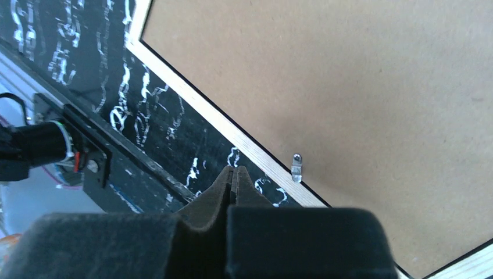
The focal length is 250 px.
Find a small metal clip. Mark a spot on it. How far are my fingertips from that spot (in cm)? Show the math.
Where the fingertips would meet: at (233, 172), depth ≈ 14.9 cm
Small metal clip: at (296, 157), depth ≈ 20.1 cm
Forward = object depth − fingertip depth = 20.1 − 14.9 = 5.2 cm
Right of the fingertips ≈ 4.8 cm
Down from the fingertips ≈ -0.6 cm
Total distance = √(forward² + right² + down²) = √(5.2² + 4.8² + (-0.6)²) = 7.1 cm
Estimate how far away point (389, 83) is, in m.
0.16
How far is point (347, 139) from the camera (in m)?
0.18
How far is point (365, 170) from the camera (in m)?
0.18
